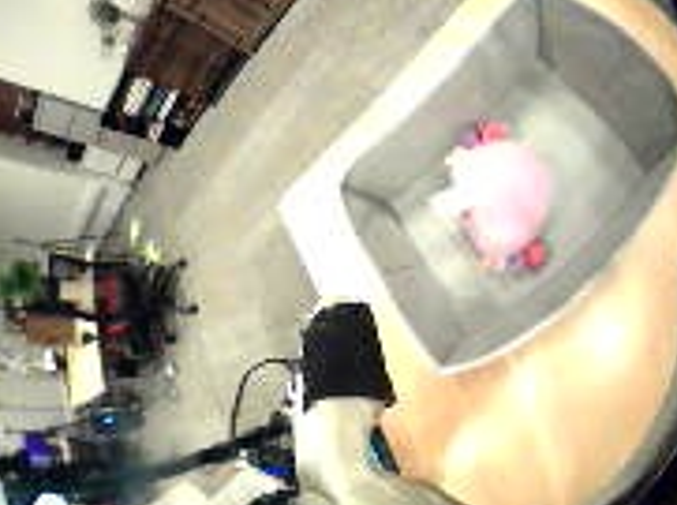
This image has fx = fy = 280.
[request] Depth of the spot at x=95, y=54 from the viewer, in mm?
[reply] 1162 mm.
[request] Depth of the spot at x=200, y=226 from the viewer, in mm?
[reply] 1933 mm.
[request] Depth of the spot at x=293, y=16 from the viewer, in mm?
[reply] 1502 mm.
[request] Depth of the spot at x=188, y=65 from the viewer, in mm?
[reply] 1538 mm.
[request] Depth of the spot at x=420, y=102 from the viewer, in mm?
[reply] 267 mm.
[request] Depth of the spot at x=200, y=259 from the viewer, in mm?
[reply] 1901 mm.
